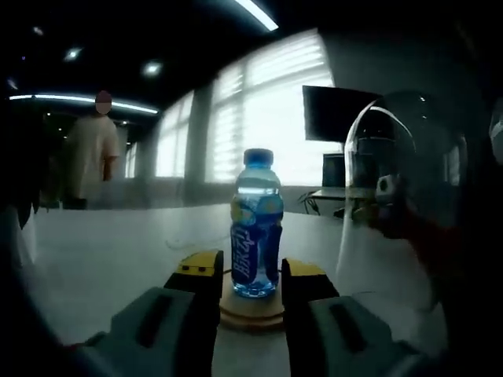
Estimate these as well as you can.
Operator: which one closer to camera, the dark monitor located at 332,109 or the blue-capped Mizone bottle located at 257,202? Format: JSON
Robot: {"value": "blue-capped Mizone bottle"}
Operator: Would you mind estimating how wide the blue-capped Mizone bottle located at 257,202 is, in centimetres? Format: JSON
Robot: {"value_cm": 6.1}
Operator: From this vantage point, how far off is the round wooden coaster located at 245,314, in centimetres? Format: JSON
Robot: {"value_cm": 16.4}
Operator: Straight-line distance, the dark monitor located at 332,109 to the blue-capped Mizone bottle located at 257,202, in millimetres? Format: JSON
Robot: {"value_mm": 958}
